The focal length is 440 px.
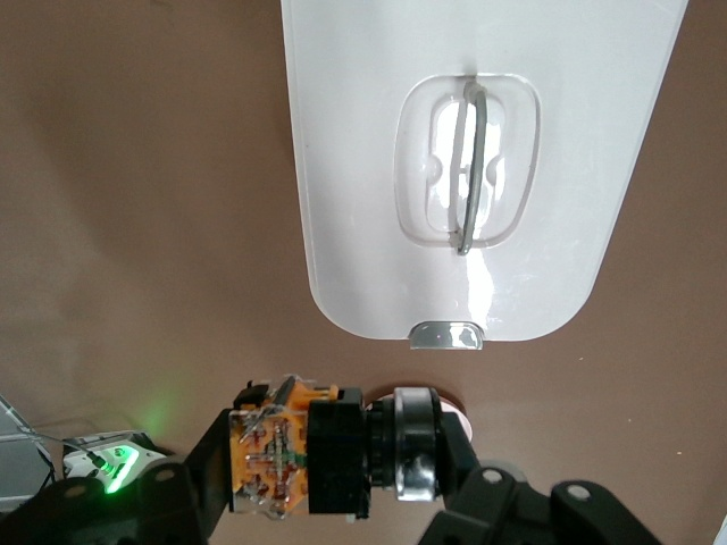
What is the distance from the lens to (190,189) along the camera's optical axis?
49.0cm

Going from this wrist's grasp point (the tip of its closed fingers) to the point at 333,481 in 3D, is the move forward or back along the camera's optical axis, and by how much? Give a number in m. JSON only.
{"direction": "back", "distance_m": 0.033}

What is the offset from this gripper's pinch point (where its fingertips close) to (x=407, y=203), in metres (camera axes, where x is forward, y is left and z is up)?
(0.161, -0.040, 0.117)

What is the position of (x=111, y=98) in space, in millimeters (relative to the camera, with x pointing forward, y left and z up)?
(439, 257, 181)

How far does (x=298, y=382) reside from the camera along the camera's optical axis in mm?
156

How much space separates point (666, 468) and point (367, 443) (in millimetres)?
825

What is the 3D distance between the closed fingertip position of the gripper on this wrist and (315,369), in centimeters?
48.2

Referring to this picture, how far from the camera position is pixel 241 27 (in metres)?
0.40

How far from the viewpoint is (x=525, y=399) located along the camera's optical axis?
65.5cm

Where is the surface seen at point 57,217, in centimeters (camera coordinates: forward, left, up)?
(51.9, 36.8, 7.1)

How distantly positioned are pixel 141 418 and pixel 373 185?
62.6 cm

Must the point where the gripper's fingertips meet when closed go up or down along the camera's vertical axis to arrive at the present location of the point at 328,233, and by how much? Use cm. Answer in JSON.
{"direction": "up", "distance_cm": 9.6}

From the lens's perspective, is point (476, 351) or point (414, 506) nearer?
point (476, 351)

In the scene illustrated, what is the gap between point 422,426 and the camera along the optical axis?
0.450 ft

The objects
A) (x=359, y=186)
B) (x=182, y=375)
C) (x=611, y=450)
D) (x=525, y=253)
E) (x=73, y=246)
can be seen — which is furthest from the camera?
(x=611, y=450)

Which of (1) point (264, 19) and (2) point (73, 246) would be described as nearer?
(1) point (264, 19)

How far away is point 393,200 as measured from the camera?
0.32 metres

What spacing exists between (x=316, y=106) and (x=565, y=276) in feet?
0.76

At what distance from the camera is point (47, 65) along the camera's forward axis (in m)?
0.42

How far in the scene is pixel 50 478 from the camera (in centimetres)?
82.9

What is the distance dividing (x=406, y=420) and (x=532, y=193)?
23.2 cm

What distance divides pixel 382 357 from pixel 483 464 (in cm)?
50.4

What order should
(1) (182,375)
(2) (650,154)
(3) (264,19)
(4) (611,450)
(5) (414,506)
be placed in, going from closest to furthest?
(3) (264,19)
(2) (650,154)
(1) (182,375)
(4) (611,450)
(5) (414,506)

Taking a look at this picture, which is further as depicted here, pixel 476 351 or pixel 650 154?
pixel 476 351

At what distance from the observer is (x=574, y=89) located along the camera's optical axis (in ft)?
0.91

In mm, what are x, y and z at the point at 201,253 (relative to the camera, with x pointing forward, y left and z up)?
(536, 202, 29)

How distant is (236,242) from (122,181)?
140 mm
